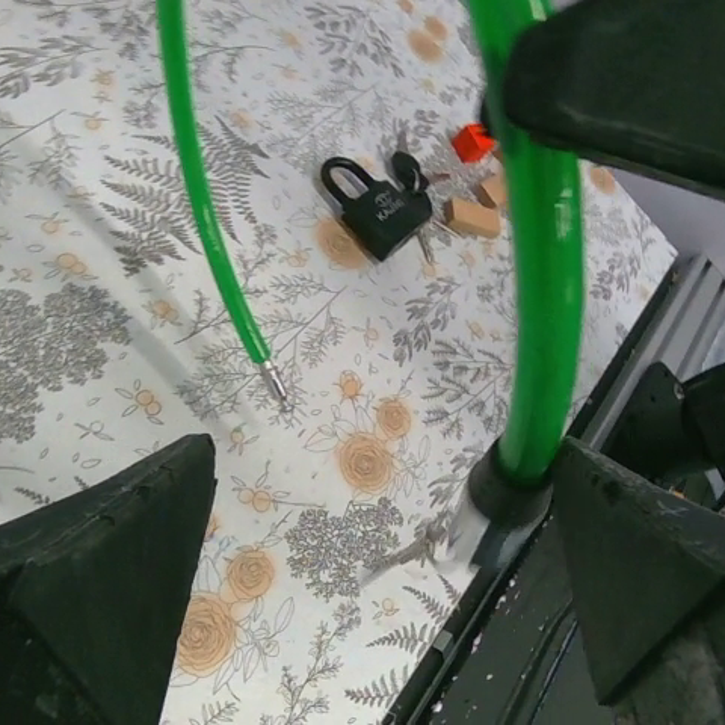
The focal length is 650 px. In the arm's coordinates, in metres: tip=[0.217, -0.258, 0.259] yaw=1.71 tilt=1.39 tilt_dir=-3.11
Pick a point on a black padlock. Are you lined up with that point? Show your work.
Black padlock: pixel (387, 212)
Spot straight below the gripper: (159, 597)
Error right in the image ≈ 0.117 m
Error up in the image ≈ 0.287 m
Image right, in the arm's axes = (cos(yaw), sin(yaw)) = (cos(1.71), sin(1.71)) = (-0.139, 0.990)
Image up, in the arm's axes = (-sin(yaw), cos(yaw)) = (-0.990, -0.139)
Move = error right · image right + error up · image up = 0.117 · (-0.139, 0.990) + 0.287 · (-0.990, -0.139) = (-0.300, 0.076) m
New position = tip + move = (0.217, -0.258) + (-0.300, 0.076) = (-0.083, -0.182) m
Distance to move = √((-0.300)² + 0.076²) = 0.309 m
Lined up (within 0.02 m)? 0.309 ≥ 0.02, so no
